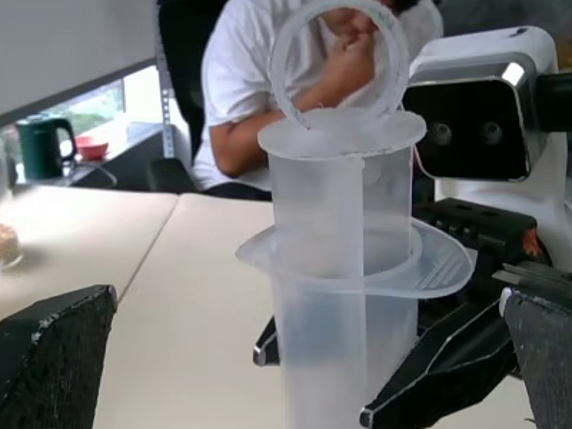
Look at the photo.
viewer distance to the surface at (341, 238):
129 millimetres.
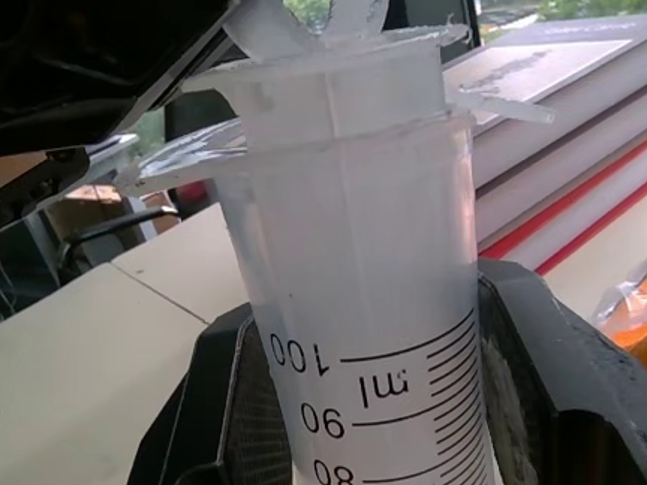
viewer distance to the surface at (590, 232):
426 millimetres.
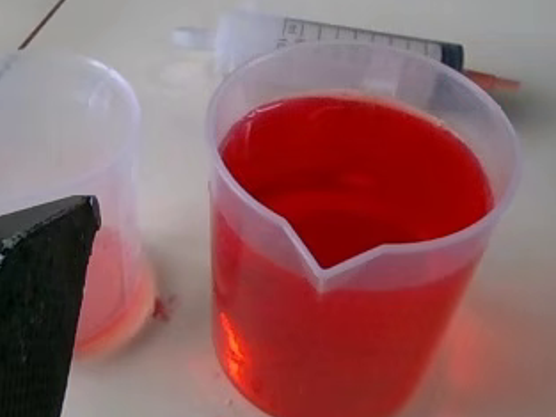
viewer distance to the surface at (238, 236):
193 millimetres.
